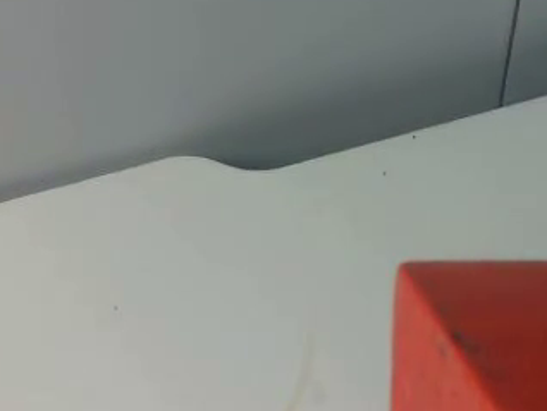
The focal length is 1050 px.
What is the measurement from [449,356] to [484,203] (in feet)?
1.75

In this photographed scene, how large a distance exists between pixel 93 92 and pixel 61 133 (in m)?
0.04

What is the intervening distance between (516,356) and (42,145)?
0.57 m

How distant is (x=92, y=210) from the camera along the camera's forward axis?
25.56 inches

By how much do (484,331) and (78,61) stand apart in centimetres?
51.6

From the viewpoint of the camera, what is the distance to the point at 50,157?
2.148ft

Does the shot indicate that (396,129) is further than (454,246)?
Yes

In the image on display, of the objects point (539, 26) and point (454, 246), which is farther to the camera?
point (539, 26)

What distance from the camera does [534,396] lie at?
86 millimetres

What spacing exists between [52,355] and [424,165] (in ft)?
0.81

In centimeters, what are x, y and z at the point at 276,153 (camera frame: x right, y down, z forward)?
(0.2, -3.5, 70.6)

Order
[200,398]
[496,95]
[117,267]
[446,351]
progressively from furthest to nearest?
[496,95], [117,267], [200,398], [446,351]

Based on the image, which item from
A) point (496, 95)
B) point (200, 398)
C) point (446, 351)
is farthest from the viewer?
point (496, 95)

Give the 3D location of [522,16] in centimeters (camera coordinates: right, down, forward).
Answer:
(15.3, -11.6, 65.6)

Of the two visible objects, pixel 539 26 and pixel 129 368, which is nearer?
pixel 129 368

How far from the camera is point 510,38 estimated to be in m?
0.67

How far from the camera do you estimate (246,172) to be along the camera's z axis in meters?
0.65

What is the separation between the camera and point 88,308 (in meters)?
0.60

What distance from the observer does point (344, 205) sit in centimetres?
63.2

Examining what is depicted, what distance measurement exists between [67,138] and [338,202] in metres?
0.17

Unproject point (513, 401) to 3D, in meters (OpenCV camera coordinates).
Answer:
(0.019, 0.016, 0.085)

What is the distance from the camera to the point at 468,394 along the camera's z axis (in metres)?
0.09

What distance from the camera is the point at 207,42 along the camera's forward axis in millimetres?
607
